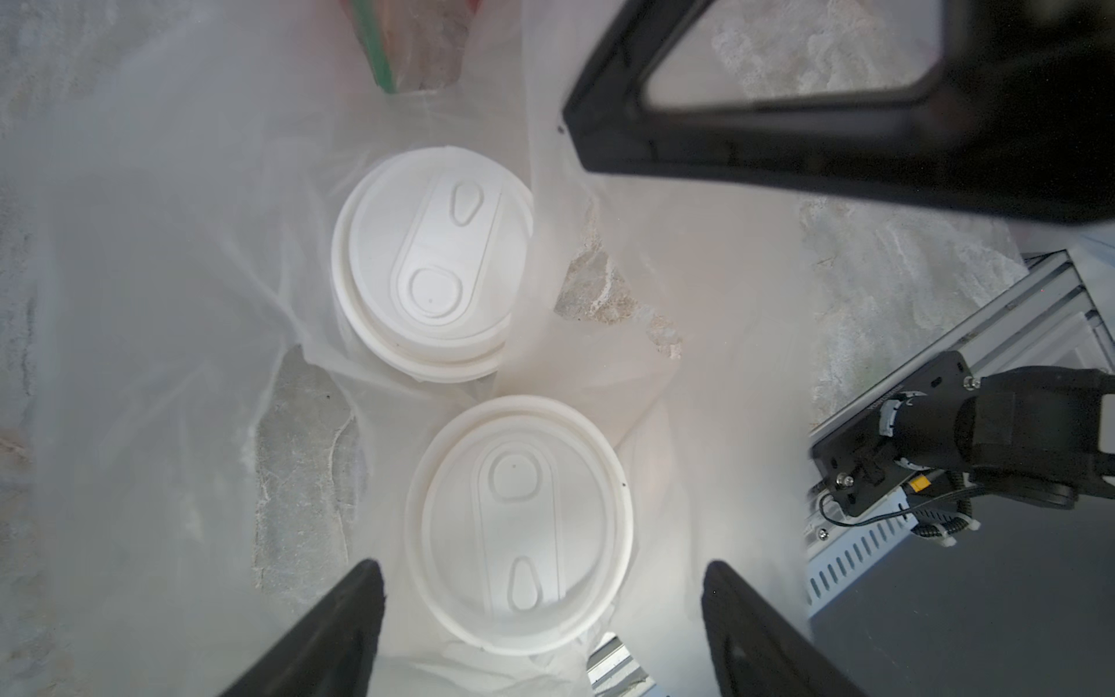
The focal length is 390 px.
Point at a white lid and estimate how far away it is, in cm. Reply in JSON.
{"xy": [520, 499], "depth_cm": 14.0}
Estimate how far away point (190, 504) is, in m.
0.278
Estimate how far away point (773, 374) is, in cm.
37.1
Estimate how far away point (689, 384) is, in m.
0.355
